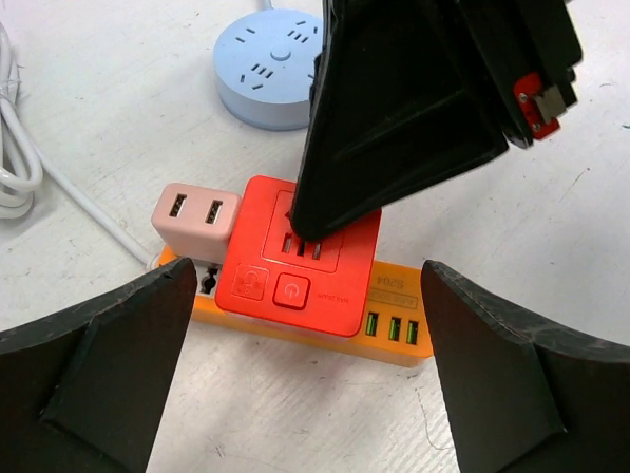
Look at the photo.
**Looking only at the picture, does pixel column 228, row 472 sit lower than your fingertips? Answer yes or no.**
yes

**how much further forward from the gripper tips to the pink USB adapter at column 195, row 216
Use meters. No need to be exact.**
approximately 0.04 m

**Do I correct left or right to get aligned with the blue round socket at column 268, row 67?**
left

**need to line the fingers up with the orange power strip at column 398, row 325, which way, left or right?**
right

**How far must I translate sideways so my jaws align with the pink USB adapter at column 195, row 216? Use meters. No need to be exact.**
left: 0.05 m

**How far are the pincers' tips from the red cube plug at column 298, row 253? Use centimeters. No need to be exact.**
approximately 2 cm

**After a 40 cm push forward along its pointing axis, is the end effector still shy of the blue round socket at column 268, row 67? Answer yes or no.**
no

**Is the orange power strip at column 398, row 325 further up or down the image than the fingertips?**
down

